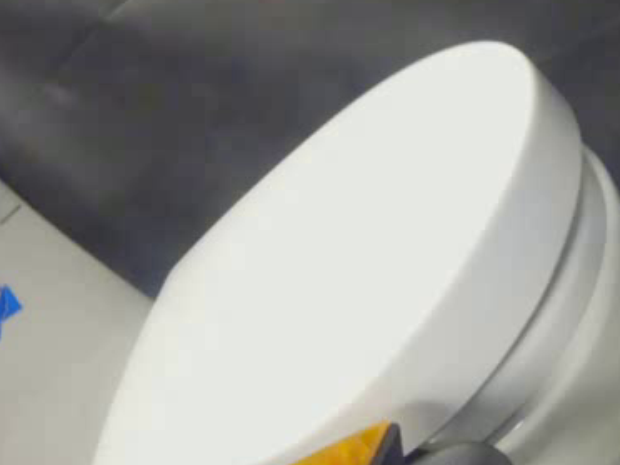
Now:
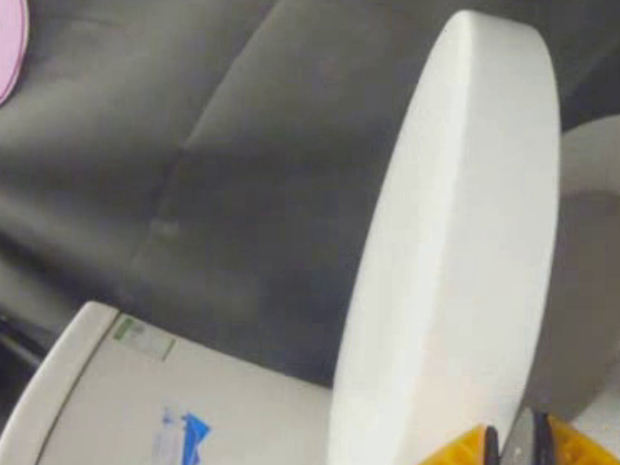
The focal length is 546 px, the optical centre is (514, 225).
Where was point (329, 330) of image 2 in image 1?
[173, 244]
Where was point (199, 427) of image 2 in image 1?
[10, 303]
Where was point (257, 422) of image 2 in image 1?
[69, 314]
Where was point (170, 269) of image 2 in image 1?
[47, 141]
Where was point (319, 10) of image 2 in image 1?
out of view
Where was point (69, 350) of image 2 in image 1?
out of view
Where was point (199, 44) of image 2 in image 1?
out of view
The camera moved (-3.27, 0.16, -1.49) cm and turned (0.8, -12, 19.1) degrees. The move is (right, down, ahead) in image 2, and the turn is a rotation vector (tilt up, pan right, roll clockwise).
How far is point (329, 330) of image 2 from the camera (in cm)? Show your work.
Match in image 1: (173, 244)
Lens distortion: too large to triangulate
Depth ≈ 85.9 cm
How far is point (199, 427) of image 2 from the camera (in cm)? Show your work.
Match in image 1: (10, 303)
Lens distortion: too large to triangulate
Depth ≈ 42.1 cm
